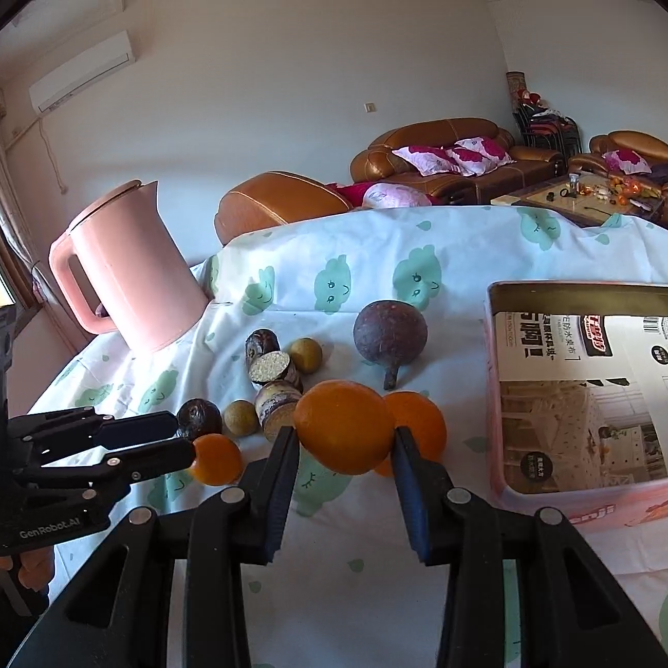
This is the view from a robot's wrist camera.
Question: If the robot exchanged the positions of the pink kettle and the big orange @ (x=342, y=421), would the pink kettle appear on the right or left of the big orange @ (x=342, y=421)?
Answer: right

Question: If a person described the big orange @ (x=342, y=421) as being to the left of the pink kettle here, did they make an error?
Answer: yes

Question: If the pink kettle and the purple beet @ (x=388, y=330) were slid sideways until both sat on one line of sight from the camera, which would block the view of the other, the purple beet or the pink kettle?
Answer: the purple beet

